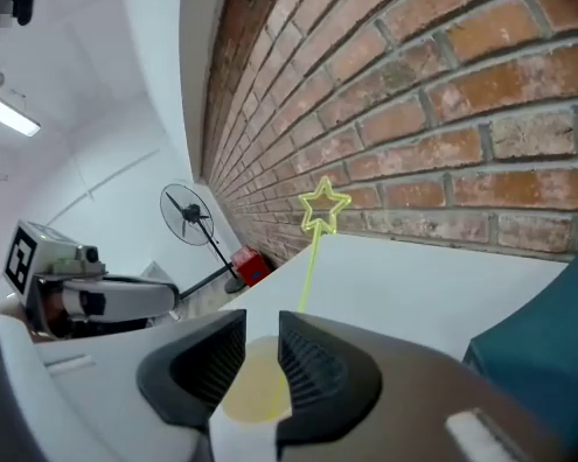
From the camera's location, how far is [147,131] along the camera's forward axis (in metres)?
1.843

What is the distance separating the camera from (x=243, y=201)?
1.139 meters

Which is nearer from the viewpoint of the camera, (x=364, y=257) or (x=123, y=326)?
(x=123, y=326)

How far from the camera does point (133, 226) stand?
6.315ft

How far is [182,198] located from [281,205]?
1593mm

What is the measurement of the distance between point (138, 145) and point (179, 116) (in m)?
2.019

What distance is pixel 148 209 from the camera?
2.009 meters

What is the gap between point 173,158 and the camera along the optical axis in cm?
208.4

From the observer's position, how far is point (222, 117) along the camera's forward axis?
66.8 centimetres

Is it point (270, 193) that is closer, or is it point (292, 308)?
point (292, 308)

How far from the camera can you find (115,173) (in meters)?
1.698

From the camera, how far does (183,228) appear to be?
185.4cm

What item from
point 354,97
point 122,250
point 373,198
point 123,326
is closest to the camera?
point 123,326

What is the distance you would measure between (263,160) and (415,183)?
498 millimetres

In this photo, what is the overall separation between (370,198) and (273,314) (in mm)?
295

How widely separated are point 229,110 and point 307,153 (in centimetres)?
43.4

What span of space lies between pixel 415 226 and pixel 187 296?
2.963 m

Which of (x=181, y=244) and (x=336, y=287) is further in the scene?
(x=181, y=244)

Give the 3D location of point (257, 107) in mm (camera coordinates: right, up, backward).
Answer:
(-85, 369, -455)

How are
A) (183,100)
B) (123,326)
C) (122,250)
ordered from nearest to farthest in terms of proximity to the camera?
(123,326), (183,100), (122,250)

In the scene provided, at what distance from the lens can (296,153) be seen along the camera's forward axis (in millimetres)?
450

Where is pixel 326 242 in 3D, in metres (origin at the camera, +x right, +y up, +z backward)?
(0.102, -0.030, -0.481)

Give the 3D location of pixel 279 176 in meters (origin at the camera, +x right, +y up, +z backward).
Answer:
(-0.029, 0.186, -0.586)
